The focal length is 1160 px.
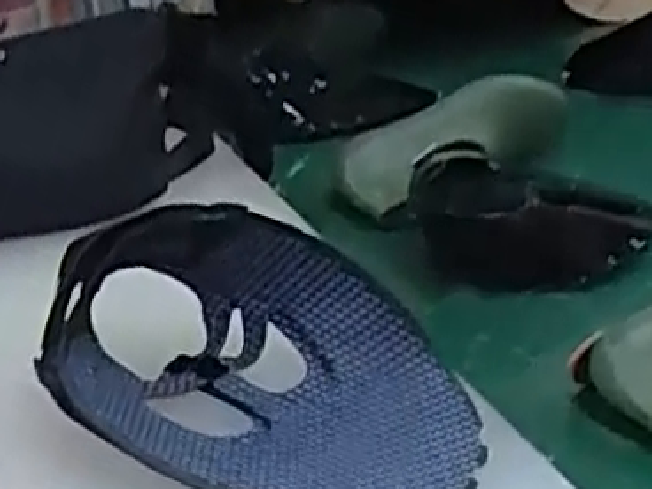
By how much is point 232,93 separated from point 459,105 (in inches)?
12.05

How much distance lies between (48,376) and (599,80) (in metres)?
0.82

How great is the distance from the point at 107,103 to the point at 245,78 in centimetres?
37.1

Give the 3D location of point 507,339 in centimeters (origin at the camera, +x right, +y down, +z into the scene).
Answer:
(11.8, 6.2, 75.3)

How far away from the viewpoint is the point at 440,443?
0.56 m

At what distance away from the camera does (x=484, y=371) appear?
73.5cm

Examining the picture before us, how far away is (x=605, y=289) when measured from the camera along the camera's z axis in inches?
31.87

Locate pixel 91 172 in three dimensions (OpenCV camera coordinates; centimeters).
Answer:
(-16.9, -5.2, 83.1)

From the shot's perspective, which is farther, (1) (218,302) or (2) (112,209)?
(2) (112,209)

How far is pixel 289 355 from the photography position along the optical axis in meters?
0.64

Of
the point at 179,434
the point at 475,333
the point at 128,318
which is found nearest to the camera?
the point at 179,434

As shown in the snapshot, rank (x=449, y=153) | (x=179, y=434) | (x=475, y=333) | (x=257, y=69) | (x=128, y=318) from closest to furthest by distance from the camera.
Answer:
(x=179, y=434)
(x=128, y=318)
(x=475, y=333)
(x=449, y=153)
(x=257, y=69)

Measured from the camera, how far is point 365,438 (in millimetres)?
571

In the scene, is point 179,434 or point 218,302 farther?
point 218,302

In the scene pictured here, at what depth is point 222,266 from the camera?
2.097ft

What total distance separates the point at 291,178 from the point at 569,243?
1.156ft

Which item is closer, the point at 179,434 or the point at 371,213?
the point at 179,434

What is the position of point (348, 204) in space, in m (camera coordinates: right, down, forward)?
(0.019, -0.034, 0.989)

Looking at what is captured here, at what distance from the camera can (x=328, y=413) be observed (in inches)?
23.31

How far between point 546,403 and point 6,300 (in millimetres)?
367

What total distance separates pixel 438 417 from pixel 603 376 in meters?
0.12

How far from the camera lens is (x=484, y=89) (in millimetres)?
1009

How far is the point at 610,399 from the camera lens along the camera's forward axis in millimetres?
653
